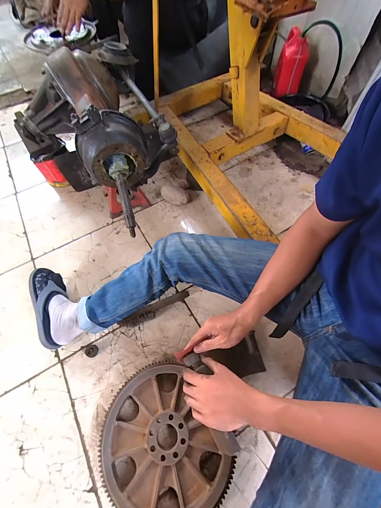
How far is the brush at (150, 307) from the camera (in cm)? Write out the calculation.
Edges: (119, 325), (188, 291)
Real span across the line of sight ~ 24.8 cm
Apparent span = sqrt((188 - 119)**2 + (325 - 291)**2) = 77 px
Focal length ~ 220 px
Distance from the camera = focal length * real span / apparent span = 220 * 24.8 / 77 = 70.9 cm
